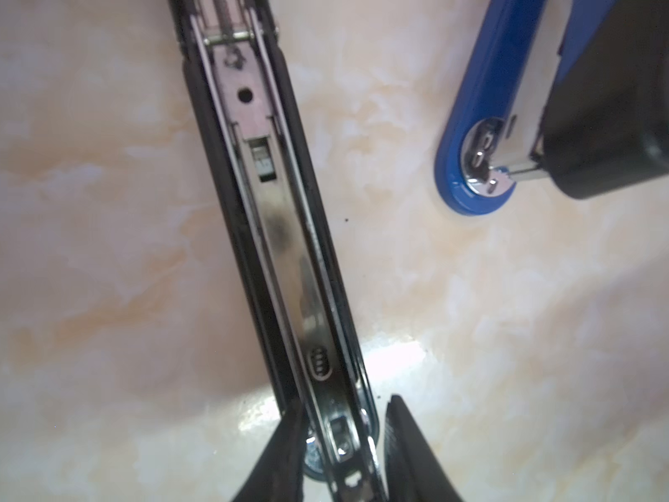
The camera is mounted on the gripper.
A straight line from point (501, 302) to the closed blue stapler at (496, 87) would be 8.7 cm long.
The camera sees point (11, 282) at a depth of 9.2 cm.
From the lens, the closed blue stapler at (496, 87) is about 10.6 cm away.
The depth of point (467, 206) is 11.4 cm.
